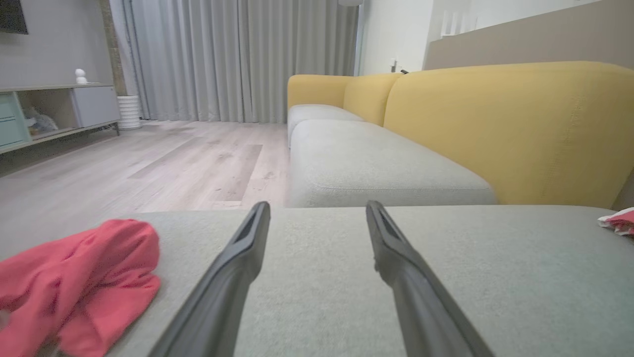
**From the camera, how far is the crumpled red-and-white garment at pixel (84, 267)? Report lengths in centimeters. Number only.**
18.1

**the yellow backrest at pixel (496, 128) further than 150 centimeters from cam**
nope

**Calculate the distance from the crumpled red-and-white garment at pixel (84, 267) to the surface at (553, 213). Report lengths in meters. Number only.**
0.700

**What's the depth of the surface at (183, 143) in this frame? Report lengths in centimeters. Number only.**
219.8

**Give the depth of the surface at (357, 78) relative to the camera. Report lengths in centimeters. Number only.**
231.7

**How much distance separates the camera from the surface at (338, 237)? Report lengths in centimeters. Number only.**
32.7

